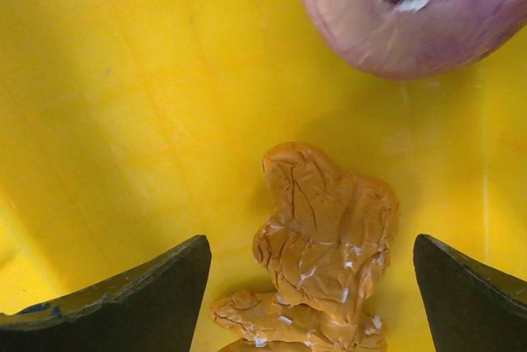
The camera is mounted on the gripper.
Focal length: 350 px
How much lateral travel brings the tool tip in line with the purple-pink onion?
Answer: 2.5 centimetres right.
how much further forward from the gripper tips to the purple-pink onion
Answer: Close to 1.4 centimetres.
